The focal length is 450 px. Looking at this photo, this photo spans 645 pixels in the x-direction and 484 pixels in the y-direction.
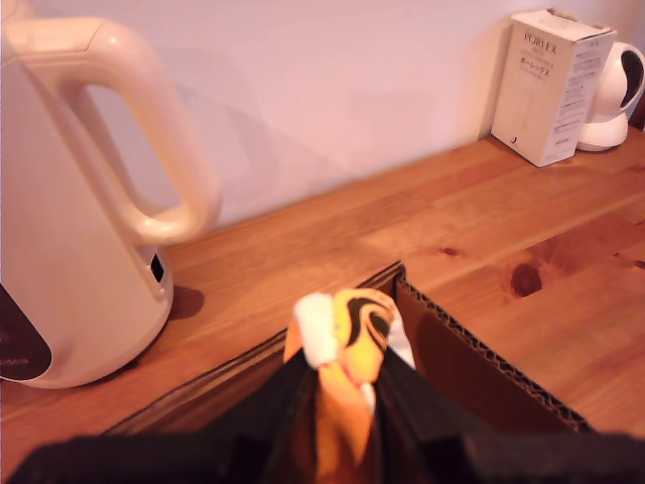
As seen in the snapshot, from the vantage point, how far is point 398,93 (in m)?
0.496

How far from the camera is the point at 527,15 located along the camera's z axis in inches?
19.14

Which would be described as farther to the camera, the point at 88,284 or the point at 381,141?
the point at 381,141

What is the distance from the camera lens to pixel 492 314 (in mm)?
395

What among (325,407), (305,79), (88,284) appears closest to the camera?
(325,407)

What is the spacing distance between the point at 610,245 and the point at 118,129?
1.533ft

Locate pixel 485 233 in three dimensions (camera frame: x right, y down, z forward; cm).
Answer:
(16.4, -1.3, 46.8)

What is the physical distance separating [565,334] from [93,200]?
36.3 cm

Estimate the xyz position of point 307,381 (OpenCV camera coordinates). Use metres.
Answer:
(-0.004, 0.029, 0.098)

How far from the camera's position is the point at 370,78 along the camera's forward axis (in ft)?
1.536

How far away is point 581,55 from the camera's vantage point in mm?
448

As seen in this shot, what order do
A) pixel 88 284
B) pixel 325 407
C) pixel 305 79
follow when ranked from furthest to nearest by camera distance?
pixel 305 79, pixel 88 284, pixel 325 407

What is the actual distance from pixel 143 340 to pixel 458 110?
1.413 ft

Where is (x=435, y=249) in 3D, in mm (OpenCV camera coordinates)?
(111, 4, 456)

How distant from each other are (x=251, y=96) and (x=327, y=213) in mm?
151

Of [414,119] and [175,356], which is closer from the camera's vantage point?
[175,356]

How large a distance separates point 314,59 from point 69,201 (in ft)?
0.877

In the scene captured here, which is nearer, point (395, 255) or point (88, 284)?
point (88, 284)

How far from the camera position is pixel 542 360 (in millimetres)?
360

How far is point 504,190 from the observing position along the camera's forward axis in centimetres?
51.8

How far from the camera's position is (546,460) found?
5.4 centimetres

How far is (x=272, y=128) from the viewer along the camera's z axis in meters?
0.455

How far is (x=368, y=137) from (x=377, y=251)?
0.141 meters
